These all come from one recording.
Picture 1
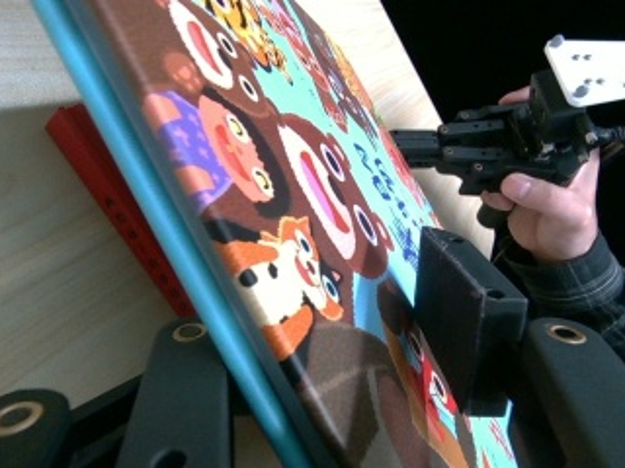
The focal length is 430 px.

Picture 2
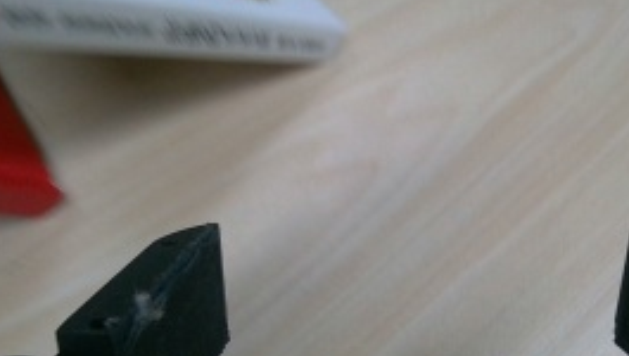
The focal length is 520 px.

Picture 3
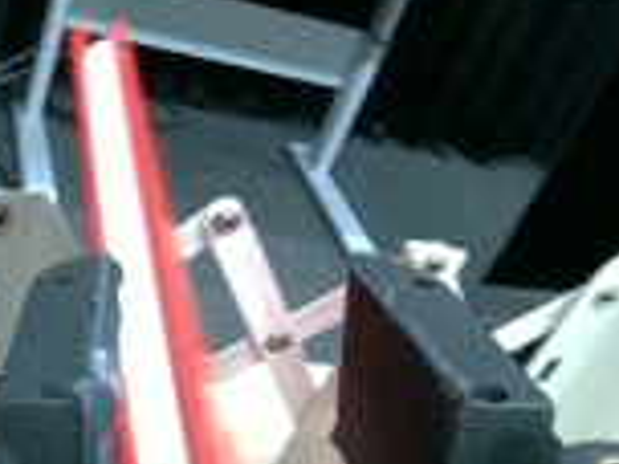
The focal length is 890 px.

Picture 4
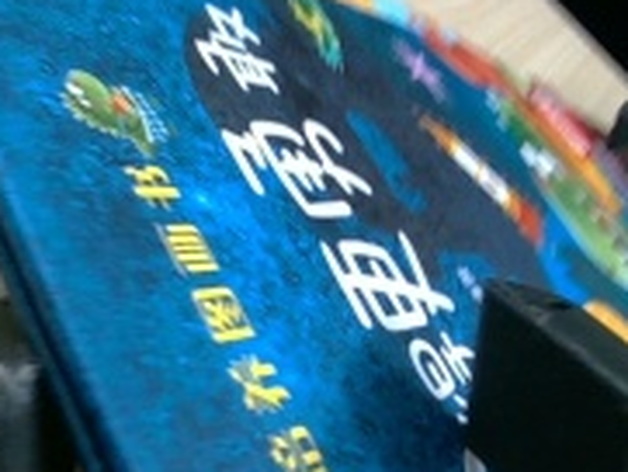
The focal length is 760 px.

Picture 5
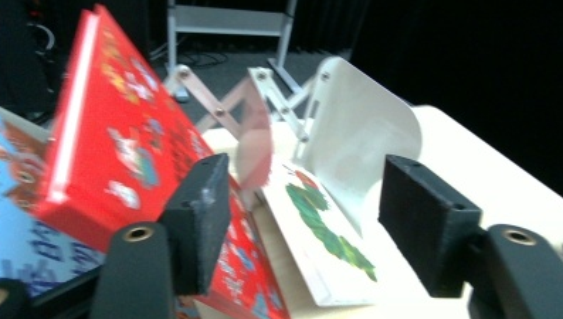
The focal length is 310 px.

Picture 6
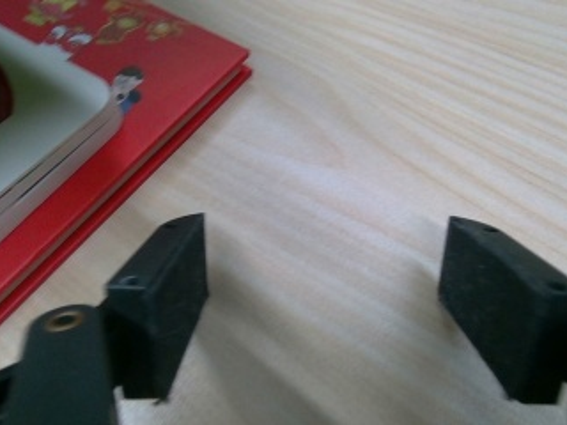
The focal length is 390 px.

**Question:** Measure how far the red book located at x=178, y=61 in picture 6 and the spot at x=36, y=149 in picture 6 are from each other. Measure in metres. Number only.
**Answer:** 0.056

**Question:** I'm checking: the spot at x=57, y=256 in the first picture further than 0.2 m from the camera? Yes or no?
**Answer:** No.

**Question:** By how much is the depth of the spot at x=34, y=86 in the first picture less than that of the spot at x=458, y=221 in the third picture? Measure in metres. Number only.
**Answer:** 2.228

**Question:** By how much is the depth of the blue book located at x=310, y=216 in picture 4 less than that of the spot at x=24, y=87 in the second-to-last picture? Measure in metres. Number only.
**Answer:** 1.102

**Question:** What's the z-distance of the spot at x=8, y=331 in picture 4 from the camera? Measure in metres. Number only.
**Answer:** 0.077

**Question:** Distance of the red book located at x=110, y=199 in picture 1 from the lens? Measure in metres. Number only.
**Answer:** 0.133

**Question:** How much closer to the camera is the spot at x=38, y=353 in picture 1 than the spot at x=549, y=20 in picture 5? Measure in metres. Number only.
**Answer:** 1.019

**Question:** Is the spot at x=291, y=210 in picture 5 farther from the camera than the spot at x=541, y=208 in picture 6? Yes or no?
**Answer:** Yes.

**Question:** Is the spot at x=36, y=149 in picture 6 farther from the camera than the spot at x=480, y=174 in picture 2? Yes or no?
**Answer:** No.

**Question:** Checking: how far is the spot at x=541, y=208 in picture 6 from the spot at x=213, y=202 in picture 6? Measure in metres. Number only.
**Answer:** 0.101

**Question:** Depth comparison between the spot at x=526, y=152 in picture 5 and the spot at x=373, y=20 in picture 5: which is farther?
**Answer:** spot at x=373, y=20 in picture 5

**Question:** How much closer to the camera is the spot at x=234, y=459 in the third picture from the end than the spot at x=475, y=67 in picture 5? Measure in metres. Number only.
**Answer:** 1.312

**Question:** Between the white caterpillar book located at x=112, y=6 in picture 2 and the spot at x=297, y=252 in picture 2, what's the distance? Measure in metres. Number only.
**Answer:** 0.084

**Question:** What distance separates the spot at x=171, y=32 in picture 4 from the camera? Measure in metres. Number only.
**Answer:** 0.137

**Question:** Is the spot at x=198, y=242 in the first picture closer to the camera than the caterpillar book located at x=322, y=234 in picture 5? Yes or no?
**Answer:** Yes.

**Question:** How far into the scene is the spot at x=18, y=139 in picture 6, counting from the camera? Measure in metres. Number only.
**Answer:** 0.101

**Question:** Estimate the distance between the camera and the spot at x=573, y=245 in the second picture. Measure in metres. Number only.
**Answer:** 0.164

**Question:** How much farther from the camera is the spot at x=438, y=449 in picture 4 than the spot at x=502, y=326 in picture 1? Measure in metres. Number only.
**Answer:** 0.025

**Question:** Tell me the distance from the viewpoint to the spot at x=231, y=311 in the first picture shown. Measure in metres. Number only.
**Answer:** 0.061

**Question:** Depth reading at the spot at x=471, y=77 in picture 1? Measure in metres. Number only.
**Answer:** 1.111

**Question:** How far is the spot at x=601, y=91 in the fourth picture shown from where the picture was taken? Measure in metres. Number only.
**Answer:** 0.510

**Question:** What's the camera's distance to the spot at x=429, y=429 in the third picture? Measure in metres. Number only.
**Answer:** 0.080

